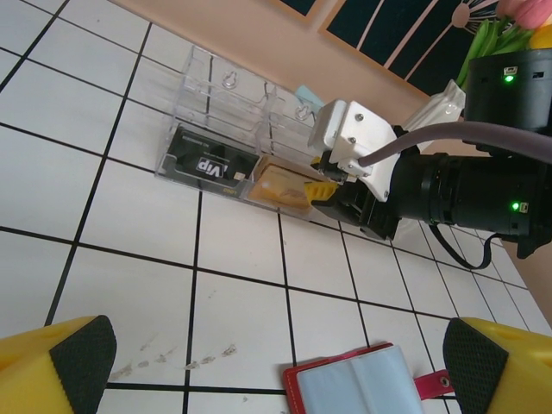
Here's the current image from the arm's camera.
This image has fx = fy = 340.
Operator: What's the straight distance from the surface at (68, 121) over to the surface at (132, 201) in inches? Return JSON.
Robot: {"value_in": 4.2}
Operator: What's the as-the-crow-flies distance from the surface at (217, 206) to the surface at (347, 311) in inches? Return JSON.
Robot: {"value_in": 7.3}
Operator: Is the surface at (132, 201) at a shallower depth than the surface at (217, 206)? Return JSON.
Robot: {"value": true}
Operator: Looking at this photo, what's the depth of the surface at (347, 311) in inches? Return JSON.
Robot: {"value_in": 15.0}
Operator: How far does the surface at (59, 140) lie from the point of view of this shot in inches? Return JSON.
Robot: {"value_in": 12.3}
